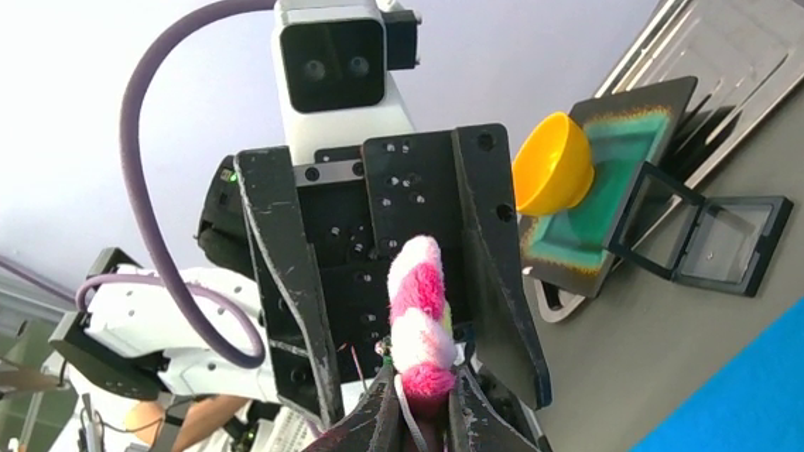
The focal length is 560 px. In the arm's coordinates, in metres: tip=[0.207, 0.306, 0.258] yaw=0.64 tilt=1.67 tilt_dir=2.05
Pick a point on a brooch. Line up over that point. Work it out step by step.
Brooch: at (418, 346)
Where the gripper would land: below the picture
Offset right in the picture ~ 0.021 m
Offset up in the picture ~ -0.016 m, after correcting for the viewing angle (in raw pixels, the point is above the landing spot)
Picture right, in the arm's axes = (cos(yaw), sin(yaw)) = (cos(0.64), sin(0.64)) = (0.802, 0.597)
Picture up, in the arm's axes = (-sin(yaw), cos(yaw)) = (-0.597, 0.802)
Move = offset right * picture right + offset up * picture up = 0.021 * (0.802, 0.597) + (-0.016) * (-0.597, 0.802) = (0.026, 0.000) m
Target = tip + move = (0.207, 0.306) + (0.026, 0.000) = (0.233, 0.306) m
Distance to move = sqrt(0.026**2 + 0.000**2) = 0.026 m
Already lined up (within 0.02 m)? 0.026 >= 0.02, so no
